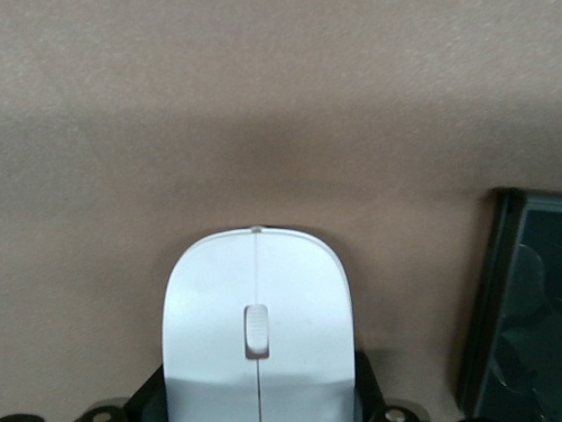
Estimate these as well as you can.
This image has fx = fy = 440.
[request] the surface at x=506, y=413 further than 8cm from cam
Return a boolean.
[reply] true
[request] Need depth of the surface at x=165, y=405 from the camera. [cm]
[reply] 12.9cm
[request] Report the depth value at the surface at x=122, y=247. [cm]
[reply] 14.0cm
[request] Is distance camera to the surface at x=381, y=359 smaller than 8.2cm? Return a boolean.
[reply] false
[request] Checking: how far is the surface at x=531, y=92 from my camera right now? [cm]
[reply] 12.5cm
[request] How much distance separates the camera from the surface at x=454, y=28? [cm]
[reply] 12.2cm
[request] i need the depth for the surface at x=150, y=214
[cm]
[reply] 13.7cm
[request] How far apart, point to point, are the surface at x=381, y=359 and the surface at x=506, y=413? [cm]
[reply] 4.1cm
